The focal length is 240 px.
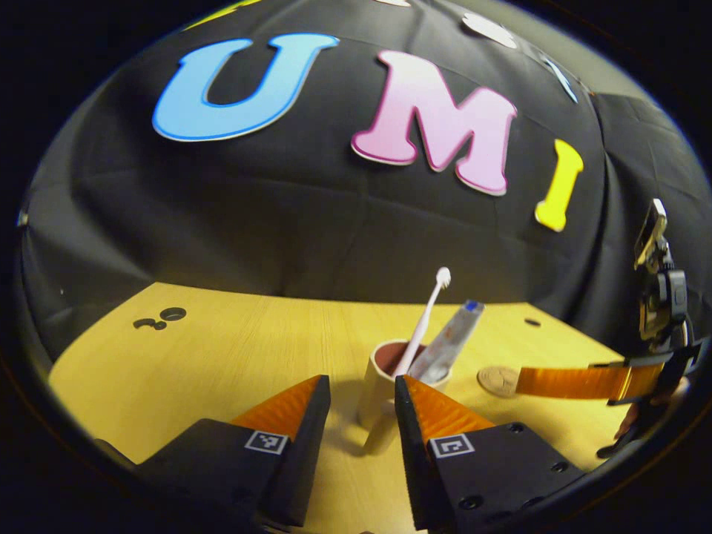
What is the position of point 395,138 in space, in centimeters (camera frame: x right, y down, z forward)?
(6.6, -25.5, 35.3)

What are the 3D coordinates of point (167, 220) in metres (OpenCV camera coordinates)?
(-0.359, -0.102, 0.339)

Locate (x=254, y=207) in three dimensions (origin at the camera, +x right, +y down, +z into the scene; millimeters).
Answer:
(-175, -117, 372)

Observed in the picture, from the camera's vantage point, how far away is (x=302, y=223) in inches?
15.91

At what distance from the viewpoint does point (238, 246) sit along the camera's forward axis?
40.2cm

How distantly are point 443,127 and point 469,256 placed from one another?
1.085 ft

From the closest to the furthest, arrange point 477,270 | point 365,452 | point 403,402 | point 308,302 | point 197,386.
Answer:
point 403,402 → point 365,452 → point 197,386 → point 308,302 → point 477,270

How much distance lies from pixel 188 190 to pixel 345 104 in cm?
31.9

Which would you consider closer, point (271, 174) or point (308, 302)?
point (271, 174)

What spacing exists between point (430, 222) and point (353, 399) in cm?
37.7

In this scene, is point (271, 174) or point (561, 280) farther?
point (561, 280)

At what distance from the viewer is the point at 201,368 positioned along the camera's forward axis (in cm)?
22.0

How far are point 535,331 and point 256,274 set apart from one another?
2.134 ft

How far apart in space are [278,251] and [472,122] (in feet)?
1.593

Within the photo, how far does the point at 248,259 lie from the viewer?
0.419 meters

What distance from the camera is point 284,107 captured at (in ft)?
0.960

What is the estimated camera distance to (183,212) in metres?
0.342

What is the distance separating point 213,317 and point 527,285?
2.695ft

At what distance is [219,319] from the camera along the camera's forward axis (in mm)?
342

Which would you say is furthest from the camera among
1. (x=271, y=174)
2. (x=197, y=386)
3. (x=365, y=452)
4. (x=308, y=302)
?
(x=308, y=302)

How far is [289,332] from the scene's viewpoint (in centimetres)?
35.1

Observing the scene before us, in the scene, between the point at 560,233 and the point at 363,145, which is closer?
the point at 363,145

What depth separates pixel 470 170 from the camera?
40.3 centimetres
